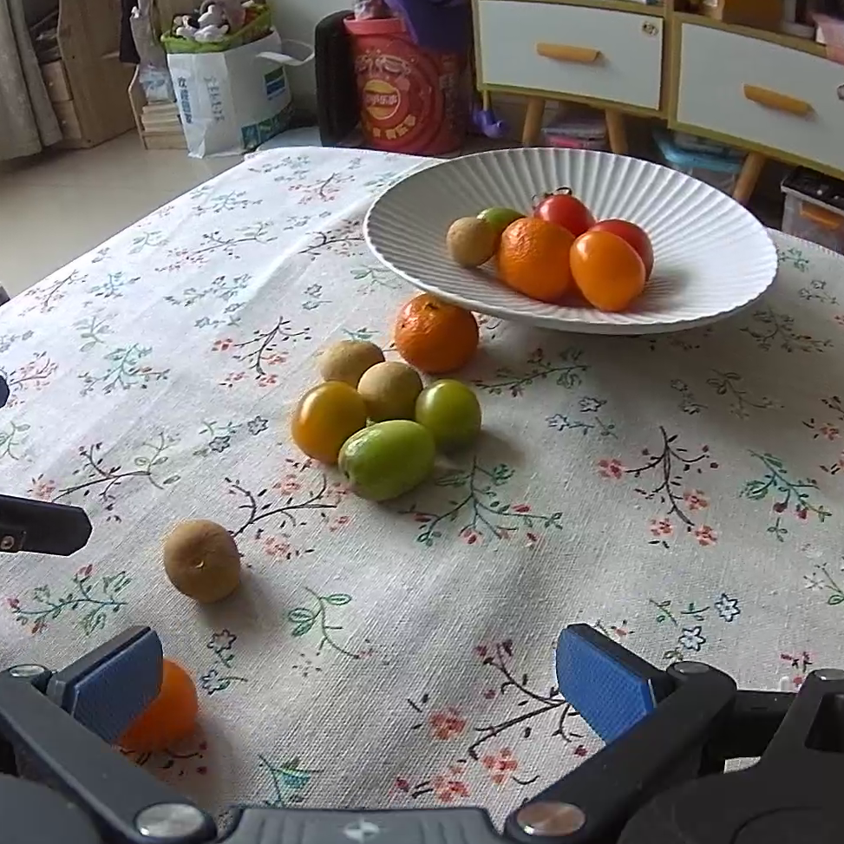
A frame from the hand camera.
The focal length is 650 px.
Considering only the image's vertical axis, to reach the green fruit at pixel (386, 458), which way does the white ribbed plate at pixel (713, 258) need to move?
Down
Is the 2 cm finger gap wide enough to fit the green fruit at pixel (386, 458)?
Nope
Which way must the brown fruit at pixel (198, 552) move to reach the white ribbed plate at pixel (713, 258), left or right?
Right
how far and which way, in camera directions (left/right, up/down, forward/back), is the green fruit at pixel (386, 458) from the brown fruit at pixel (198, 552)? [centimeters] Roughly is fine.
6 cm to the right, 3 cm up and 2 cm forward
